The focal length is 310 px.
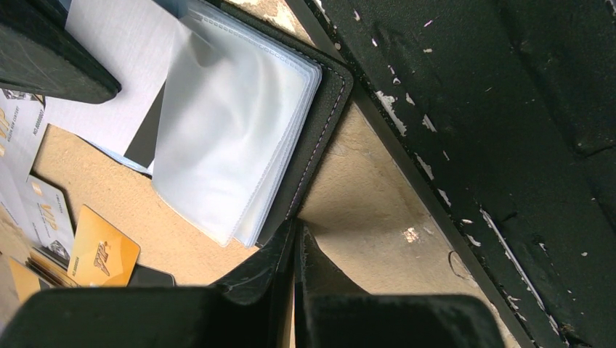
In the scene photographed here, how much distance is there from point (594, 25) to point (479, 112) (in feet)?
0.104

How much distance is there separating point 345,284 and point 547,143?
7.4cm

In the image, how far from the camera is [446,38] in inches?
3.54

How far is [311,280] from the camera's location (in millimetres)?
79

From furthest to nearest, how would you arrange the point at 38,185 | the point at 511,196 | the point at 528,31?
the point at 38,185 → the point at 511,196 → the point at 528,31

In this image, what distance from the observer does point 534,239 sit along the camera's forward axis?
10.7cm

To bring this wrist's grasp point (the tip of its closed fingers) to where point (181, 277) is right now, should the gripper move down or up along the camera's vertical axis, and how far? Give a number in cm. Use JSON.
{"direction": "down", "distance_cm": 4.6}

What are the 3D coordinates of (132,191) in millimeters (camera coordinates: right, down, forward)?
(-112, 9, 192)

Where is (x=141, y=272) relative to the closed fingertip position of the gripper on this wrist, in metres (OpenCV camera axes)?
(-0.120, 0.048, 0.083)

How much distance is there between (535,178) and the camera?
3.86 inches

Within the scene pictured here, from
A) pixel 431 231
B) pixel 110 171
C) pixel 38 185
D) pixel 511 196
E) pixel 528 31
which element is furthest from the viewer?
pixel 38 185

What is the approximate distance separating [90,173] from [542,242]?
245mm

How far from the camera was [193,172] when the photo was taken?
145 mm

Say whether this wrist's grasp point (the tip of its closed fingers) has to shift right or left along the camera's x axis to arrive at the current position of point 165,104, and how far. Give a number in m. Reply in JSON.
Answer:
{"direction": "left", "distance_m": 0.054}

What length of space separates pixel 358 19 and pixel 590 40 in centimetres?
6.1

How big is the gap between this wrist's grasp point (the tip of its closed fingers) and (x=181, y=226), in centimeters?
8.3

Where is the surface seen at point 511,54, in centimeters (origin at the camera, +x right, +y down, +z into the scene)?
(5.5, -3.4, 8.6)

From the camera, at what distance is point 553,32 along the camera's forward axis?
8.0 centimetres

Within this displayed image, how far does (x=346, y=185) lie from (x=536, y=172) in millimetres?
66

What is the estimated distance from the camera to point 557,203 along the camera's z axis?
0.099 meters

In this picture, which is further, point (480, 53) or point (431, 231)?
point (431, 231)

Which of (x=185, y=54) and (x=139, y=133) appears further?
(x=139, y=133)

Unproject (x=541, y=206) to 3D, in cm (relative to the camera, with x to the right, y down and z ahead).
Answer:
(7.5, 1.0, 10.1)

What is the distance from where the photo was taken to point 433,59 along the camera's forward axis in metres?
0.094

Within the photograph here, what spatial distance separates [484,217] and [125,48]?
14.8cm

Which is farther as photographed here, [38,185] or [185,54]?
[38,185]

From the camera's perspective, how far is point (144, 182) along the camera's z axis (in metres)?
0.184
